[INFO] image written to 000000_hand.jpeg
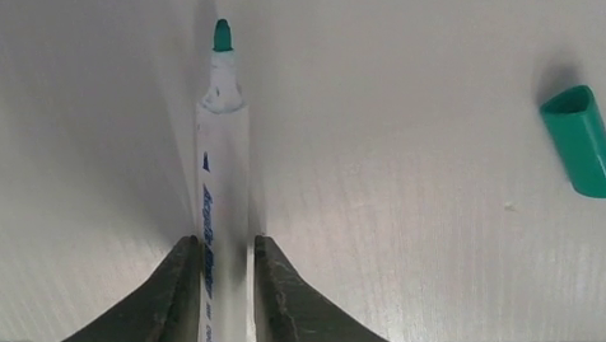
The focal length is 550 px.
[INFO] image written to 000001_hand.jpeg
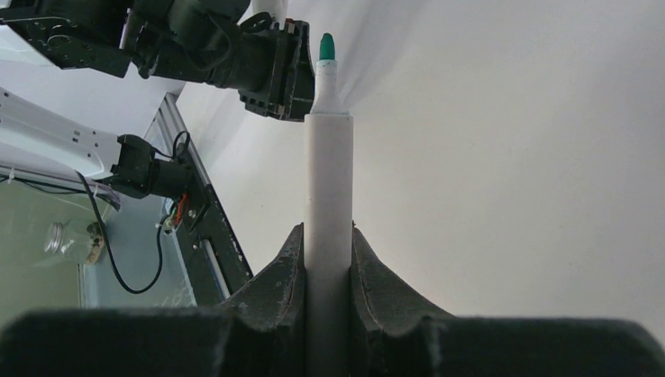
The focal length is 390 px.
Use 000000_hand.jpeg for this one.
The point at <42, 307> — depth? 14.5 cm.
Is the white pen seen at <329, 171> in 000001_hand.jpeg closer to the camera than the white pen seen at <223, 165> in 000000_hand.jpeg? Yes.
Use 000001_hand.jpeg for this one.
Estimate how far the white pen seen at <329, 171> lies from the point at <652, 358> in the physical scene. 7.1 cm.
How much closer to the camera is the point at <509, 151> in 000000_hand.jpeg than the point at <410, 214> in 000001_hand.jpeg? 20.7 cm.
